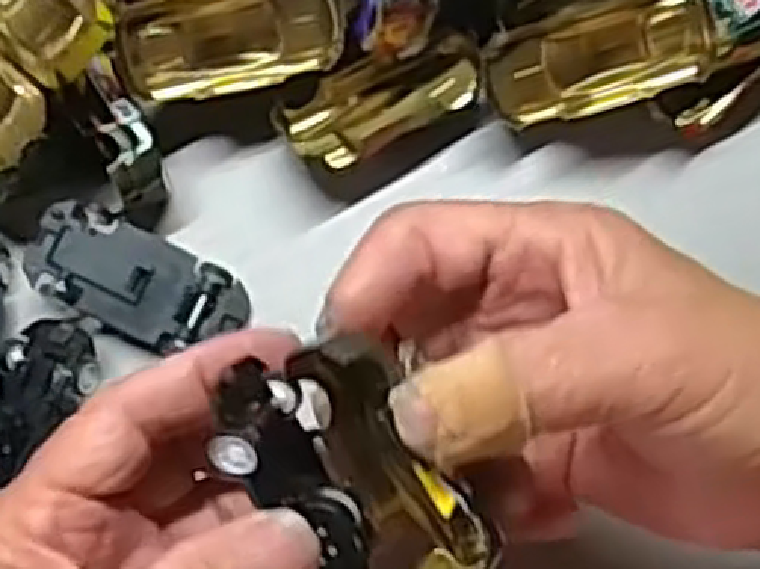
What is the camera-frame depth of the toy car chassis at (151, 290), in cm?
34.2
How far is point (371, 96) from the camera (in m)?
0.35
